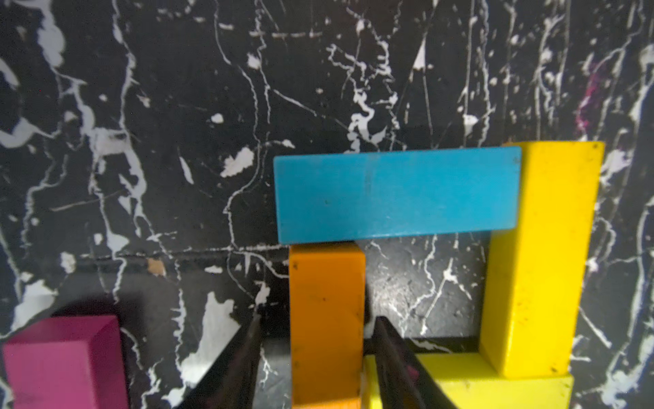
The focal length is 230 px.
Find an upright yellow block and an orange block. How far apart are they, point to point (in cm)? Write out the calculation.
Upright yellow block: pixel (541, 255), depth ≈ 8.7 cm
Orange block: pixel (327, 318), depth ≈ 8.6 cm
Difference in the image plane ≈ 8.5 cm
Depth difference = 8.7 − 8.6 = 0.1 cm
Distance = √(difference in the image plane² + depth difference²) = √(8.5² + 0.1²) = 8.5 cm
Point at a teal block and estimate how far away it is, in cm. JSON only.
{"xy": [396, 195], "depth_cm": 8.1}
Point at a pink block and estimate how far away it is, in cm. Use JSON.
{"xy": [60, 364], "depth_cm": 8.2}
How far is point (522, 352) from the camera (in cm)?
9.2
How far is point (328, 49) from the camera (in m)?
0.087
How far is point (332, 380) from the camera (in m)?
0.089
